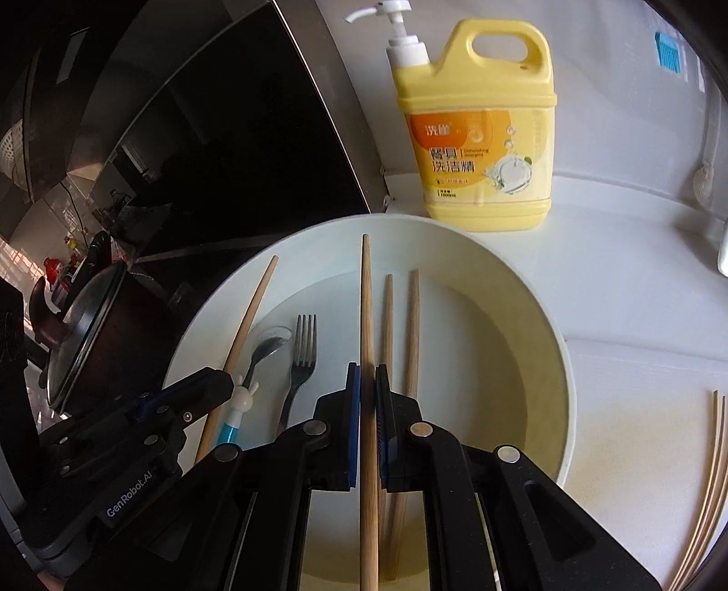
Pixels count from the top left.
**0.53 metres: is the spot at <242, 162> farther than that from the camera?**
No.

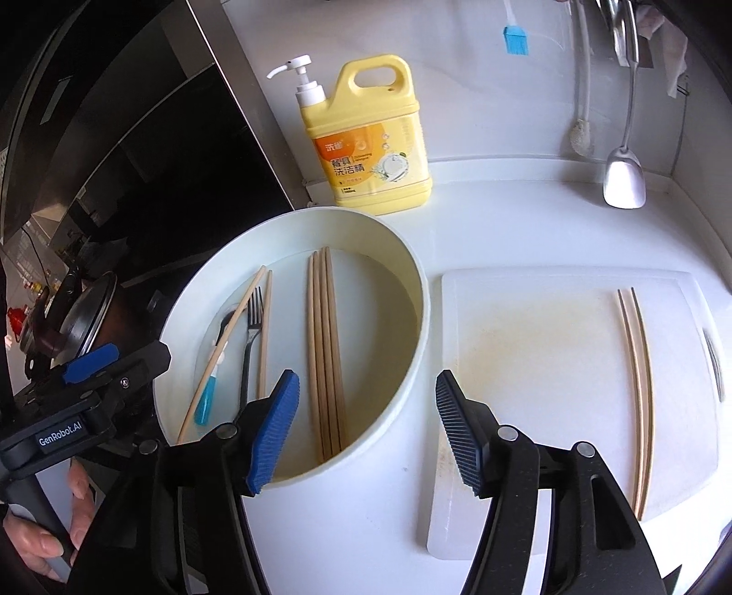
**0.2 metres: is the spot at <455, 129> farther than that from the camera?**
Yes.

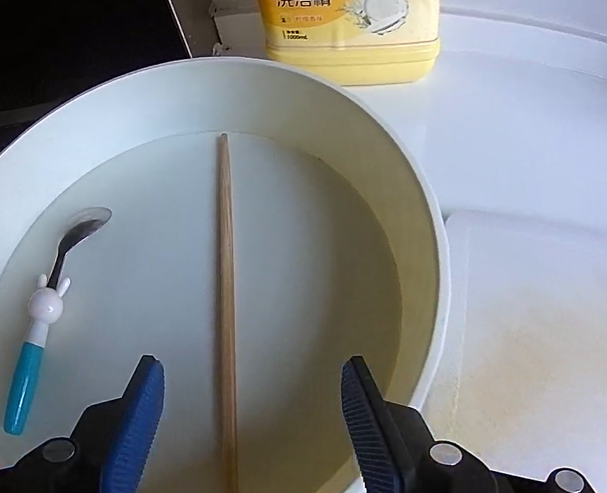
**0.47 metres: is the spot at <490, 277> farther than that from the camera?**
No.

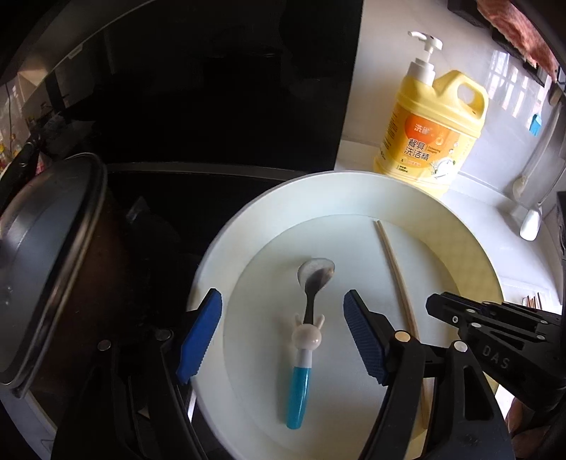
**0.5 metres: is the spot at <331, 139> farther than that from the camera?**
No.

